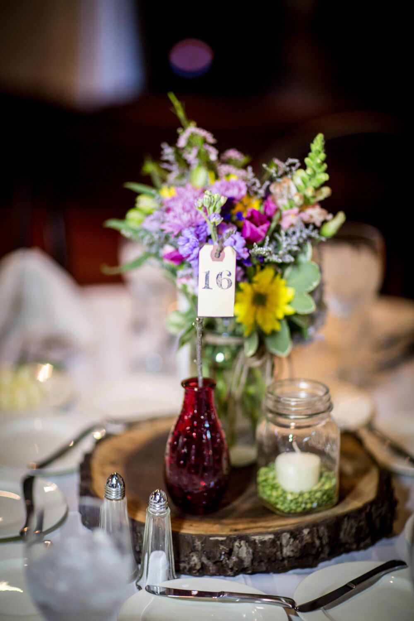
What's larger, the red glass vase at pixel (x=197, y=452) or the glass flower vase at pixel (x=236, y=387)?
Answer:
Of the red glass vase at pixel (x=197, y=452) and the glass flower vase at pixel (x=236, y=387), the one you would call bigger is the glass flower vase.
The wildflower bouquet at pixel (x=239, y=223): how wide?
Answer:
The true width of the wildflower bouquet at pixel (x=239, y=223) is 9.4 inches.
How much jaw opening does the red glass vase at pixel (x=197, y=452) require?
Answer:
The width of the red glass vase at pixel (x=197, y=452) is 2.4 inches.
The length of the salt shaker at pixel (x=118, y=519) is what?
Answer:
The actual length of the salt shaker at pixel (x=118, y=519) is close to 3.7 inches.
Confirm or deny: the clear glass mason jar at pixel (x=297, y=449) is wider than 2 inches. Yes or no?
Answer:
Yes.
Can you estimate how long the clear glass mason jar at pixel (x=297, y=449) is?
Answer:
Measured along its longest side, the clear glass mason jar at pixel (x=297, y=449) is about 5.3 inches.
